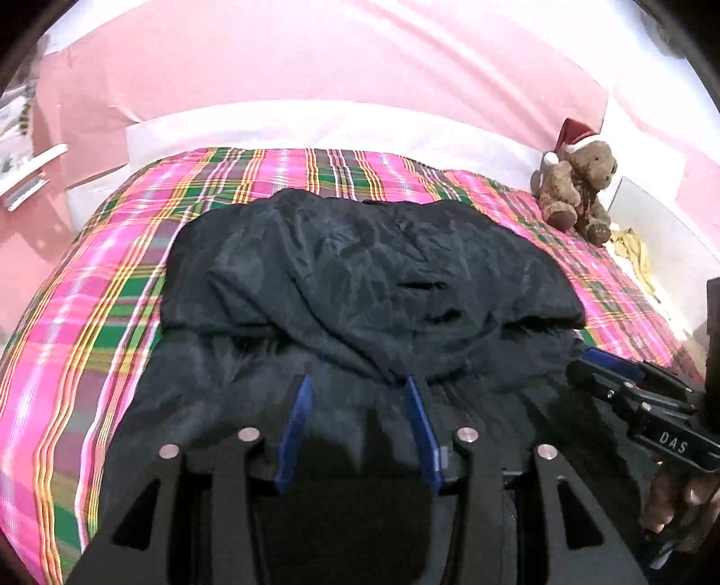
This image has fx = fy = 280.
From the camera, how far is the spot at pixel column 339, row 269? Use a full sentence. The depth of the spot at pixel column 339, row 269 is 20.4 cm.
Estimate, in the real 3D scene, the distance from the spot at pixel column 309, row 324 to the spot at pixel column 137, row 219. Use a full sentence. A string stretched from the spot at pixel column 309, row 324 to the spot at pixel column 137, row 219 would measure 39.7 cm.
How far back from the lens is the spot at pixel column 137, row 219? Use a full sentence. The spot at pixel column 137, row 219 lies at roughly 34.0 cm from the camera.
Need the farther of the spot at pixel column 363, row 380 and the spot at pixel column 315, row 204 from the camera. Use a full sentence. Of the two, the spot at pixel column 363, row 380 and the spot at pixel column 315, row 204, the farther is the spot at pixel column 315, row 204.
